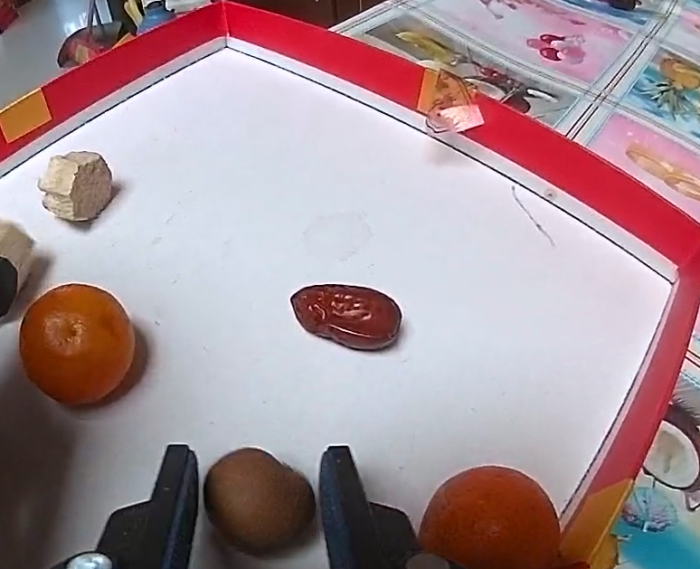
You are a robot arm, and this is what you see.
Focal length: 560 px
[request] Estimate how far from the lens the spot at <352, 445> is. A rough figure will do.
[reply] 6 in
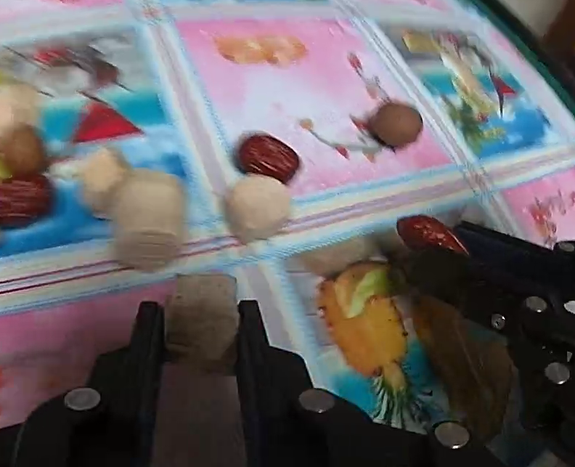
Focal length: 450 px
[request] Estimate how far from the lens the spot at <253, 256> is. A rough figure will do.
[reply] 7 in
